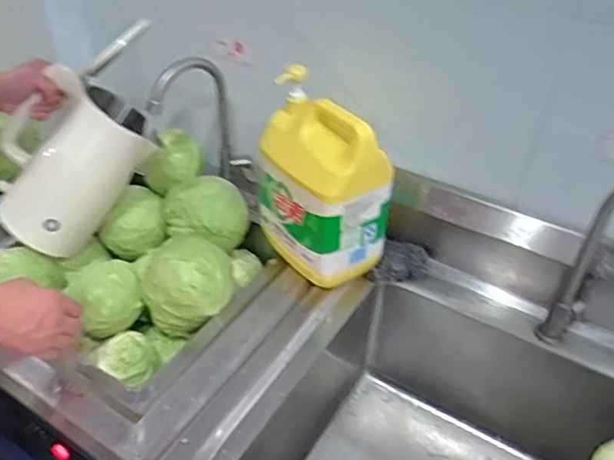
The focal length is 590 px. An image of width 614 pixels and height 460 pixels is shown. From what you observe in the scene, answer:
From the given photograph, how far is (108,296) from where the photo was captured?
0.88m

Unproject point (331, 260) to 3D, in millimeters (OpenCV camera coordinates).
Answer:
(36, 46, 890)

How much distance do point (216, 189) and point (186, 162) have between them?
0.366 feet

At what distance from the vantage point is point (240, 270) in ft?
3.57

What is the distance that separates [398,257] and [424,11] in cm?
38.6

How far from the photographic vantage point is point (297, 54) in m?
1.16

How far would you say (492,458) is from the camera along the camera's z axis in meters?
1.01

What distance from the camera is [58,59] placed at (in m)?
1.23

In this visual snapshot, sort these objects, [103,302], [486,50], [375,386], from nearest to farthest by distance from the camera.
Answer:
[103,302]
[486,50]
[375,386]

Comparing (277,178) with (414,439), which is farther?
(414,439)

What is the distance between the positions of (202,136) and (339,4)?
38.4 centimetres

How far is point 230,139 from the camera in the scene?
112.9 centimetres

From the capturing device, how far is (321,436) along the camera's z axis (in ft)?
3.33

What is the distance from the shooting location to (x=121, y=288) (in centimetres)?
89.8

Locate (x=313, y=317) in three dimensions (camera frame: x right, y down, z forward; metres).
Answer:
(0.010, 0.134, 0.902)

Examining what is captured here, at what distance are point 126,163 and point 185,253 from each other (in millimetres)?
197

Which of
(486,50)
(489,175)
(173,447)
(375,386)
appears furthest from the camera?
(489,175)

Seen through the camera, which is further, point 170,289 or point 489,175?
point 489,175

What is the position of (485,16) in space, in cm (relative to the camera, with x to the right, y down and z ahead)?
(24.6, -29.6, 82.9)

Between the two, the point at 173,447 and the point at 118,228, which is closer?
the point at 173,447

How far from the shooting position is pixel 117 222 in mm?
1006

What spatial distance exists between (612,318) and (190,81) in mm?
804

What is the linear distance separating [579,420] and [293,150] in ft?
2.03
